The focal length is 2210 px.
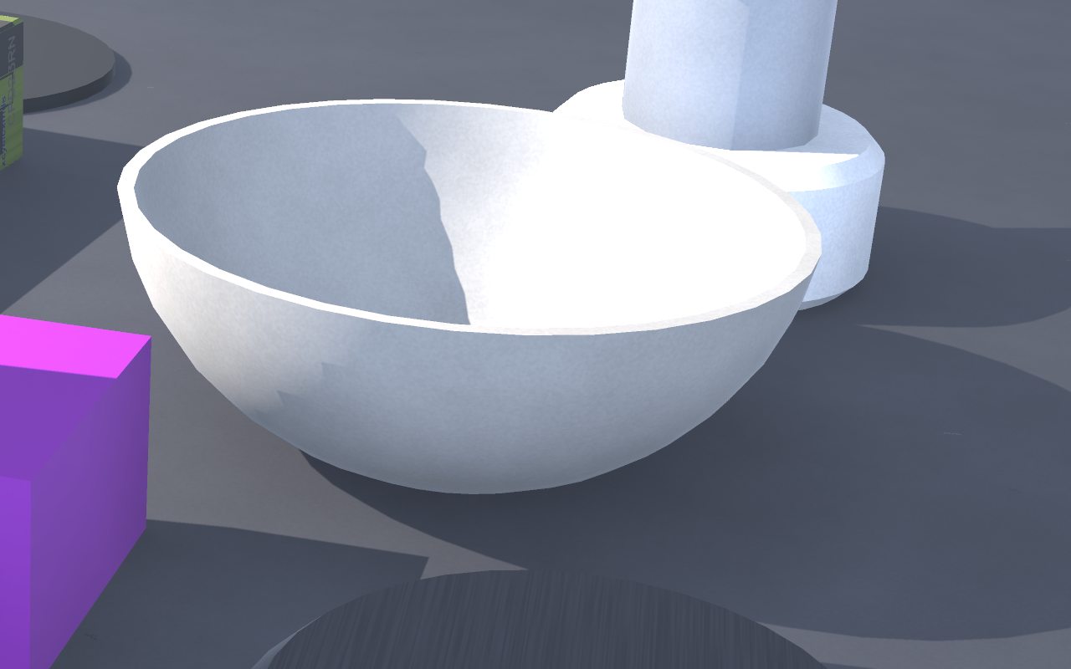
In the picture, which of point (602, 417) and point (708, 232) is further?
point (708, 232)

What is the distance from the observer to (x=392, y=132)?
1.541 ft

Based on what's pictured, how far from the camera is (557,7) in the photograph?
76.1 centimetres

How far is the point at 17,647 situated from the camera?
1.069ft

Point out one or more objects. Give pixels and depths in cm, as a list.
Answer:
- bowl (469, 257): 47.1 cm

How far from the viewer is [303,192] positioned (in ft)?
1.513

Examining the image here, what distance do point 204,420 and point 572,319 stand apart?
0.271 feet

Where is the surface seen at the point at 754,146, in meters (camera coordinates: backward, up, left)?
(-0.502, 0.043, -0.050)

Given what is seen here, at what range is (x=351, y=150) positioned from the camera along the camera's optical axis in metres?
0.467

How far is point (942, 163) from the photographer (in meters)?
0.630

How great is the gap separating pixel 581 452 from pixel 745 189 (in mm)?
89

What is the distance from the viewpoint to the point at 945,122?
0.670 metres

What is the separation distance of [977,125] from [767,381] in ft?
0.761

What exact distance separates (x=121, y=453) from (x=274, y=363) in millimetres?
29

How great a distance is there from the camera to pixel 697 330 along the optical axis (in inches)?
14.48

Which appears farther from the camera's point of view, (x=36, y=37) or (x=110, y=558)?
(x=36, y=37)

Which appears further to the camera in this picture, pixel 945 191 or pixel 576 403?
pixel 945 191

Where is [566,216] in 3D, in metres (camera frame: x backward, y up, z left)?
(-0.471, 0.025, -0.007)
